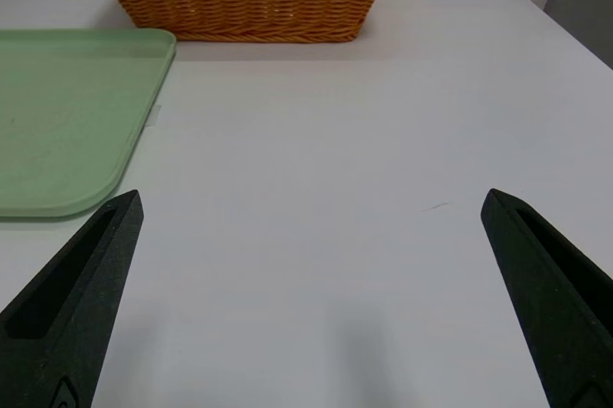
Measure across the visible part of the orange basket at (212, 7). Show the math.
True size ≈ 23.1 cm
Opposite edges: (125, 8), (368, 8)
Apparent size = 368 − 125 = 243 px
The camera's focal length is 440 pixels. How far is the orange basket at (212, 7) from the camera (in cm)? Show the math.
Distance = focal length × true size / apparent size = 440 × 23.1 / 243 = 41.8 cm
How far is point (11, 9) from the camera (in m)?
0.529
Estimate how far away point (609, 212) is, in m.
0.261
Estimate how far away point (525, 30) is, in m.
0.463
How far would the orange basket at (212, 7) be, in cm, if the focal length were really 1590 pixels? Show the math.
Distance = focal length × true size / apparent size = 1590 × 23.1 / 243 = 151.1 cm
